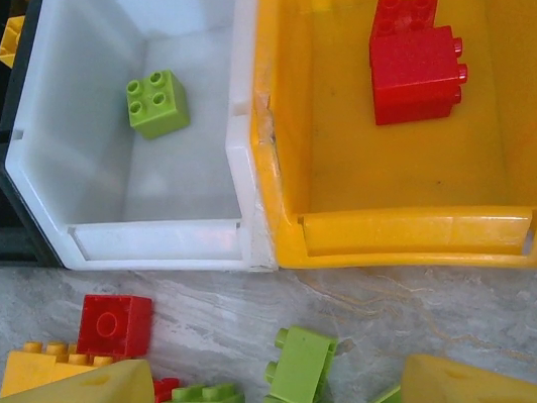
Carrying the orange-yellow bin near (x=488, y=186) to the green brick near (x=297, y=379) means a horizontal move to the left in the frame.
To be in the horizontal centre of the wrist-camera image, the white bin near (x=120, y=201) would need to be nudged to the right.
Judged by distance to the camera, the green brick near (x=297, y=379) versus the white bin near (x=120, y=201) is closer.
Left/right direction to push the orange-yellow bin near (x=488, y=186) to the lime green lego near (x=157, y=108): left.
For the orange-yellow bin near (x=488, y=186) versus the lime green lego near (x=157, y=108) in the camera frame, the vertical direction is down.
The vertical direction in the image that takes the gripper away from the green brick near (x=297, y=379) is up.
